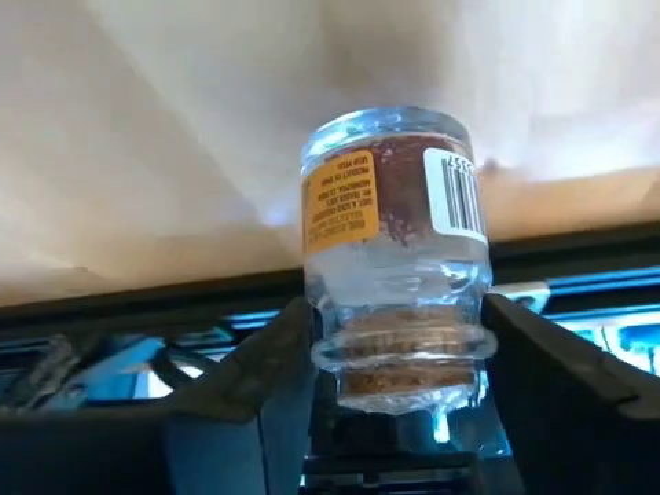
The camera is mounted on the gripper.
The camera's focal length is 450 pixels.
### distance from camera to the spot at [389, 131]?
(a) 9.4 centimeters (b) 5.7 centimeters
a

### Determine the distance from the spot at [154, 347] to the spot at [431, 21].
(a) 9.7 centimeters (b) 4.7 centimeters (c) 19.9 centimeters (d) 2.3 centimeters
c

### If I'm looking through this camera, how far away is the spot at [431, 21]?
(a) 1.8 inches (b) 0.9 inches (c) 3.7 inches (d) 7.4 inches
c

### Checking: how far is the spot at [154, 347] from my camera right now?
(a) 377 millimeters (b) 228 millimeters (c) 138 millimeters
b

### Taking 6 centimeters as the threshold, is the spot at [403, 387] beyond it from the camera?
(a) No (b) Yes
b

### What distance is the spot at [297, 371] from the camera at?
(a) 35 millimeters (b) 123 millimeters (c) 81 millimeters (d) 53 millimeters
c

